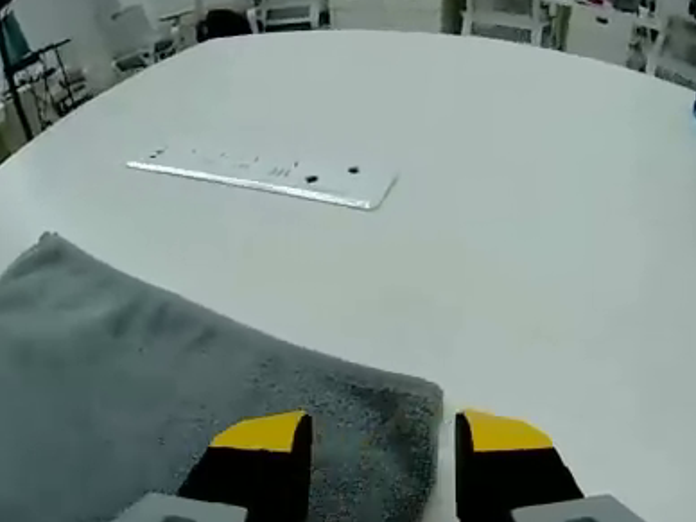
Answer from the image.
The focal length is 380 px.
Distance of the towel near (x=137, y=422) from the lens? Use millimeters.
159 mm

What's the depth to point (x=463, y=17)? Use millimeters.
2066 mm

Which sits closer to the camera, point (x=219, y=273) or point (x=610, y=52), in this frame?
point (x=219, y=273)

